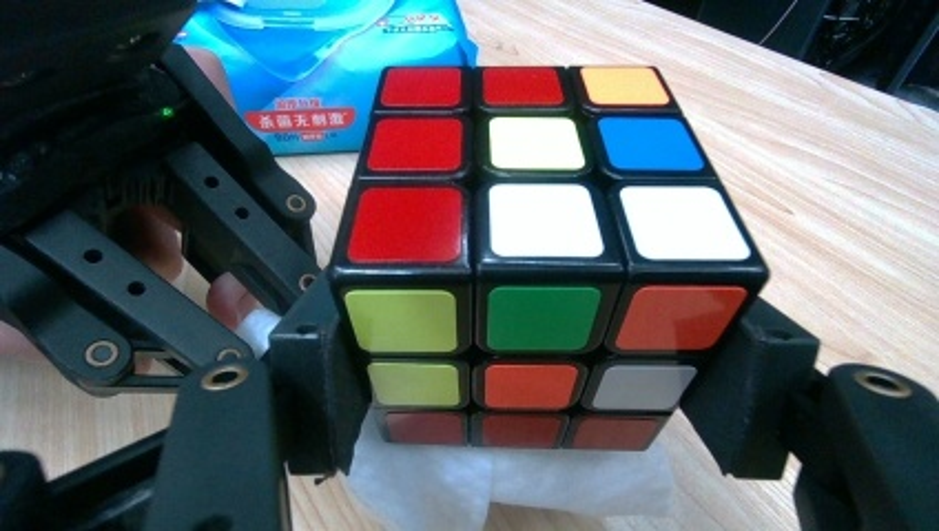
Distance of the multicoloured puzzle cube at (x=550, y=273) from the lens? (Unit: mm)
The multicoloured puzzle cube at (x=550, y=273) sits about 55 mm away.
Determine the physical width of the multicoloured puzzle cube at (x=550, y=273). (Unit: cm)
Roughly 5.0 cm.
